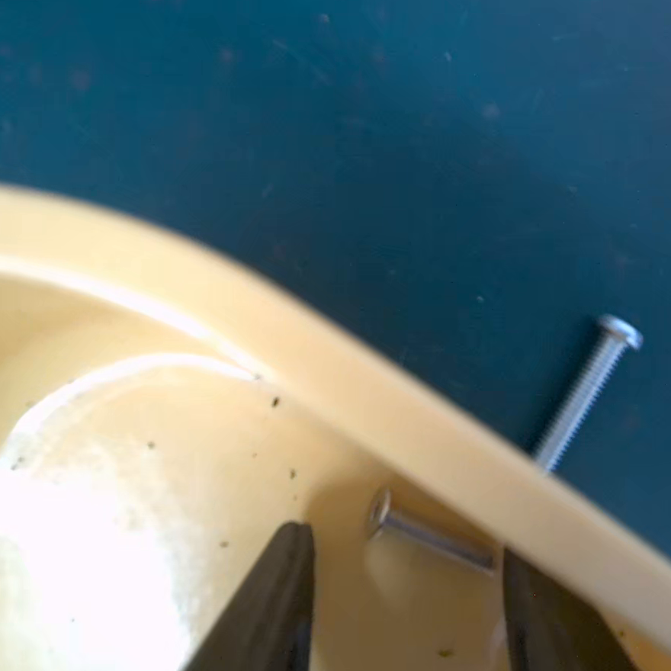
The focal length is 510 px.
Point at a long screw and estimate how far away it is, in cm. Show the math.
Pixel: (592, 388)
Edge pixels: (533, 456), (625, 322)
Apparent span = √((625 - 533)² + (456 - 322)²) = 163 px
True span ≈ 3.4 cm
Distance from the camera = focal length · true span / apparent span = 510 · 3.4 / 163 = 10.6 cm
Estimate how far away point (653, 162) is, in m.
0.118
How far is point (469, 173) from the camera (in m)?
0.112
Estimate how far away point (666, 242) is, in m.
0.117
